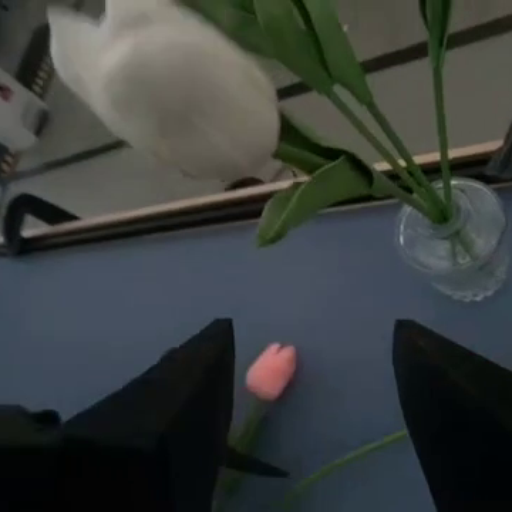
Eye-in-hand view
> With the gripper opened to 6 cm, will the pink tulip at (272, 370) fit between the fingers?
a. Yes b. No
a
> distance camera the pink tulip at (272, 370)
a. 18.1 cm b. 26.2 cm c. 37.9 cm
c
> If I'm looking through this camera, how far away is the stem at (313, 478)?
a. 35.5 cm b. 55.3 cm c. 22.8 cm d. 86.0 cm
a
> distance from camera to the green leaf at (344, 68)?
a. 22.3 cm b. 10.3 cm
a
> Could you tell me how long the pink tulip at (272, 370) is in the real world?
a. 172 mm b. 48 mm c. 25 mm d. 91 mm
b
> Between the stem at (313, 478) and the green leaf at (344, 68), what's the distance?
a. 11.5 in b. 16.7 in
a
